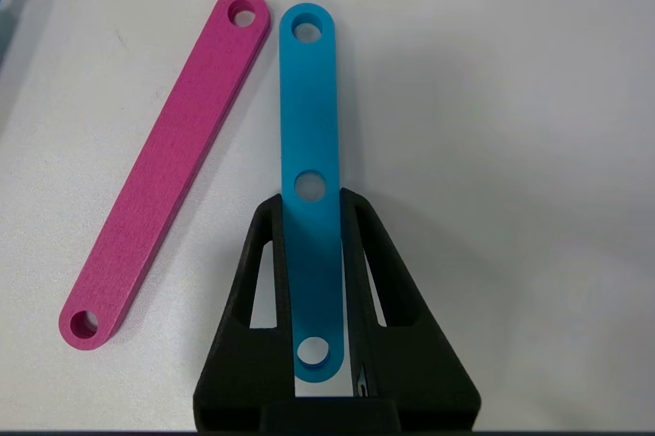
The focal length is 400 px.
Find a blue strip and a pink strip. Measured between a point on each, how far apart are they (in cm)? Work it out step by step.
Blue strip: at (308, 59), depth ≈ 12.5 cm
Pink strip: at (227, 47), depth ≈ 12.7 cm
Difference across the image ≈ 2.6 cm
Depth difference = 12.7 - 12.5 = 0.2 cm
Straight-line distance = sqrt(difference across the image^2 + depth difference^2) = sqrt(2.6^2 + 0.2^2) = 2.6 cm
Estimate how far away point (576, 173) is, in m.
0.131
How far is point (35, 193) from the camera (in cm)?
13.4
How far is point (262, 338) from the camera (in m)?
0.084
